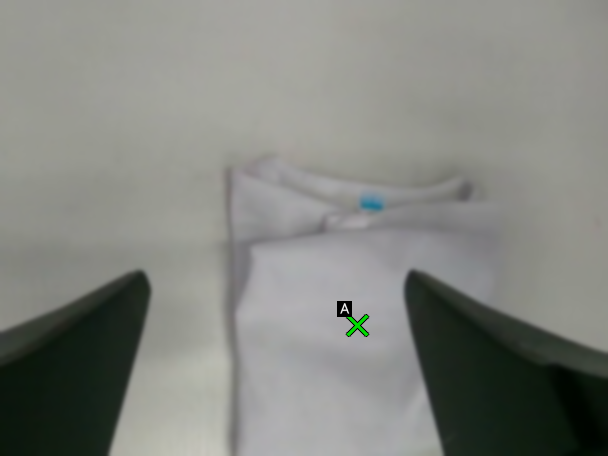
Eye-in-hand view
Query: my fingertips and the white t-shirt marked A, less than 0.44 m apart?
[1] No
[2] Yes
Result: [2] Yes
